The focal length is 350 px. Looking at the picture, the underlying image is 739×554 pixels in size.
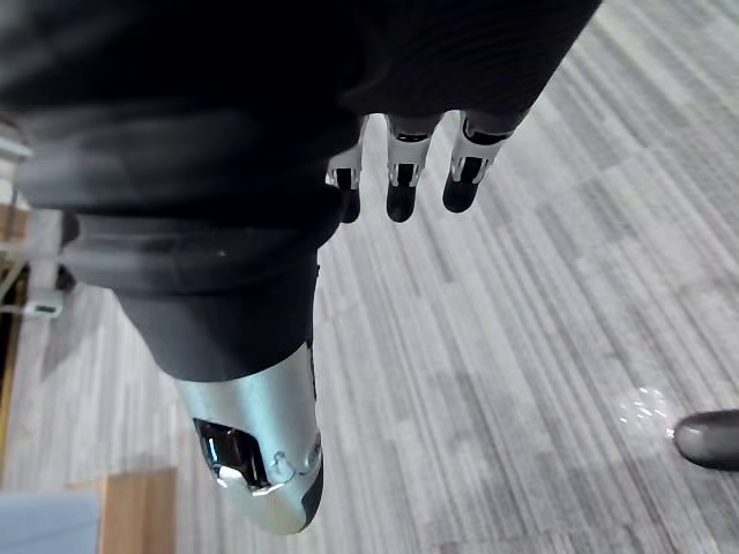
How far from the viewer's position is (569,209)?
2.076 ft

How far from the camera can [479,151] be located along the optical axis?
124 mm

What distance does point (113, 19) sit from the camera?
0.107 ft

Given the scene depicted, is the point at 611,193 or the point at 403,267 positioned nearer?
the point at 611,193

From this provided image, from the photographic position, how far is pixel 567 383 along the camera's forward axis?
0.555m

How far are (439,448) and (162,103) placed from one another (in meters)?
0.706

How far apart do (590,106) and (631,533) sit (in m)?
0.704

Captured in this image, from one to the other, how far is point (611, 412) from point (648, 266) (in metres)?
0.229

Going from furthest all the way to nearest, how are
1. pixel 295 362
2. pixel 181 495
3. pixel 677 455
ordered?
pixel 181 495
pixel 677 455
pixel 295 362

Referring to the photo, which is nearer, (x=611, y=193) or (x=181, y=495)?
(x=611, y=193)

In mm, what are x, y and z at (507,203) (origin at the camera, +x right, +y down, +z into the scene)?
(297, -172, 712)

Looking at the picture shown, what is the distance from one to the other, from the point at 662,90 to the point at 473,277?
44.3 centimetres

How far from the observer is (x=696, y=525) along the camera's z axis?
0.421 meters

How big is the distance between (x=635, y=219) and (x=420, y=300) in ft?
1.299

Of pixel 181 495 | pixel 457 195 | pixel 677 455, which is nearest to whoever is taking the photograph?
pixel 457 195

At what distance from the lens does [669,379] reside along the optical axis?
1.587ft

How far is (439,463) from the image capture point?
2.101 feet

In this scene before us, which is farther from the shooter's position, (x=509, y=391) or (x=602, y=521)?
(x=509, y=391)

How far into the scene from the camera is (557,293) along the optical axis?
602 millimetres

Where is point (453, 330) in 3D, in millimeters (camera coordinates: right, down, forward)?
(186, 83, 702)

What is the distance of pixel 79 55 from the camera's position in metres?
0.034

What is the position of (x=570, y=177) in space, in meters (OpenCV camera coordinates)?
(0.387, -0.205, 0.649)

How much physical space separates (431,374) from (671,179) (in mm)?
511
